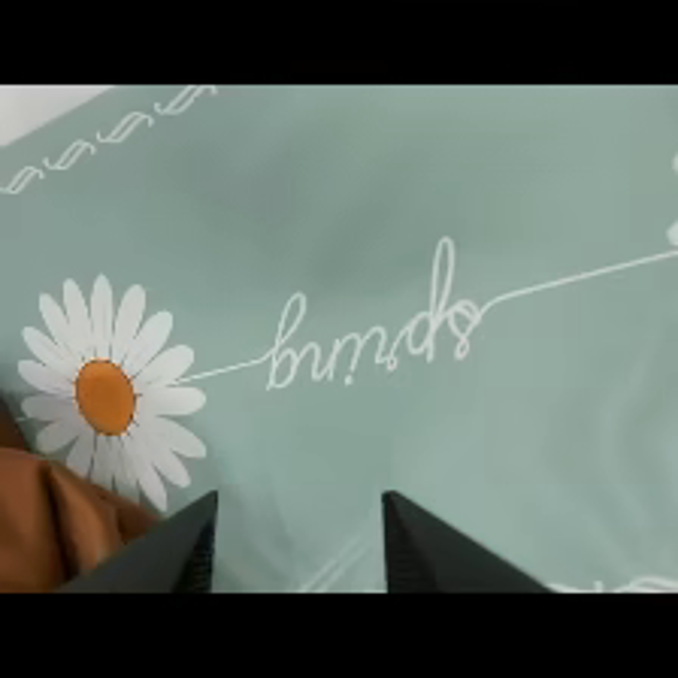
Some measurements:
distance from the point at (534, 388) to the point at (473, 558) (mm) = 132
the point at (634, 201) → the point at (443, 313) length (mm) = 77
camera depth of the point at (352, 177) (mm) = 285
